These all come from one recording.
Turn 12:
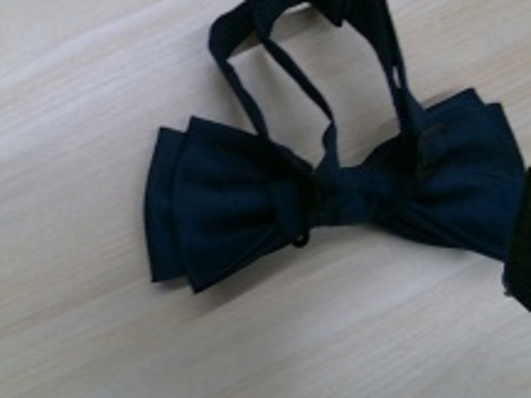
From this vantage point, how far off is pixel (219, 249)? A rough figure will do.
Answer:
16 centimetres
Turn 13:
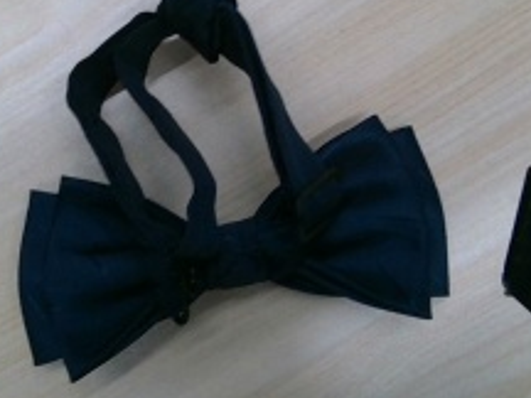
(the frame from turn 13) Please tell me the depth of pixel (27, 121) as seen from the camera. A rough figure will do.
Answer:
15 centimetres
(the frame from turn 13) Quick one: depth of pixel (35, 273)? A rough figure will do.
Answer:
14 centimetres
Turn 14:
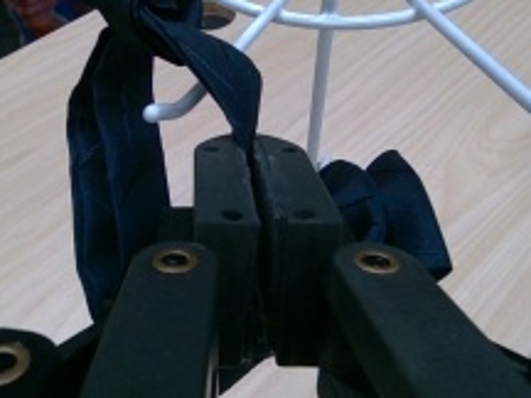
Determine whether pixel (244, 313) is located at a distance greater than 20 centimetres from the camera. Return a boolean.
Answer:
False
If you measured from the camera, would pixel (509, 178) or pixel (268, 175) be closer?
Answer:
Pixel (268, 175)
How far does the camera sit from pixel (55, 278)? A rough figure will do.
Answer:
32 centimetres
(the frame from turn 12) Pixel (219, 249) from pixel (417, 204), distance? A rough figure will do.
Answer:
6 centimetres
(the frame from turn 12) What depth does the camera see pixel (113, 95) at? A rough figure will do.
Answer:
17 centimetres
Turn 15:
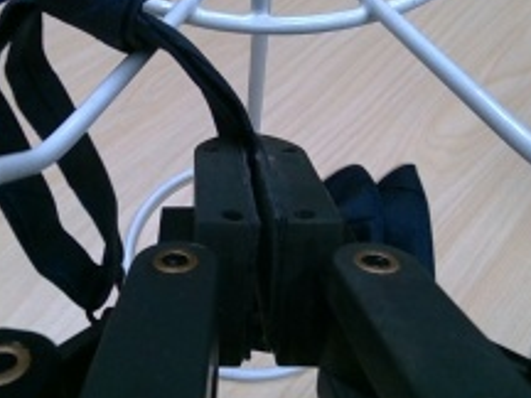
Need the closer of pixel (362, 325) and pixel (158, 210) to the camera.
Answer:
Pixel (362, 325)
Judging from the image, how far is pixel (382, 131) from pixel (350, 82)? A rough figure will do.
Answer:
5 centimetres
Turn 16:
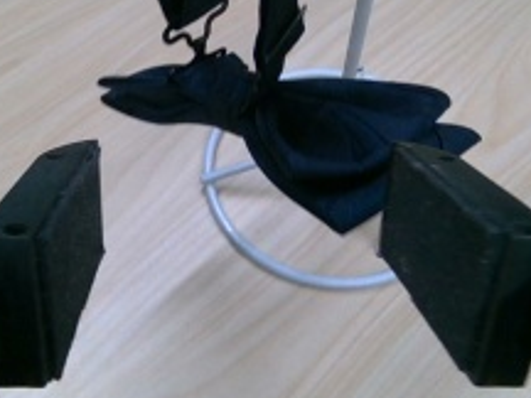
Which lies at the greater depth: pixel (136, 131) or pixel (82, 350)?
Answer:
Pixel (136, 131)
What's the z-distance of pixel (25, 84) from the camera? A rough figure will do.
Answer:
32 centimetres
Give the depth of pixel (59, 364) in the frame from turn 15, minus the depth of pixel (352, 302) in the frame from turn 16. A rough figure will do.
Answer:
-20 centimetres
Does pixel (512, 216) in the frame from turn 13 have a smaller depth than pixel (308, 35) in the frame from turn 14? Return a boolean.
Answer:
True
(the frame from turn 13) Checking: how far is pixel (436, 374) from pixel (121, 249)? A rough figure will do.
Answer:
10 centimetres
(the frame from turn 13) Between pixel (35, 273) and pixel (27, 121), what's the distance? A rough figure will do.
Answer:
5 centimetres
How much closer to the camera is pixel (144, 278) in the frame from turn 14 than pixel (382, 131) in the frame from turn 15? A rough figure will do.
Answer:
30 centimetres
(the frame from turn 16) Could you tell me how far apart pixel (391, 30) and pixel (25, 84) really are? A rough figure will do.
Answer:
24 centimetres
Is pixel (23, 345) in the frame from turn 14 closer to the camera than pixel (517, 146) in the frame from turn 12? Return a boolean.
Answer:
True
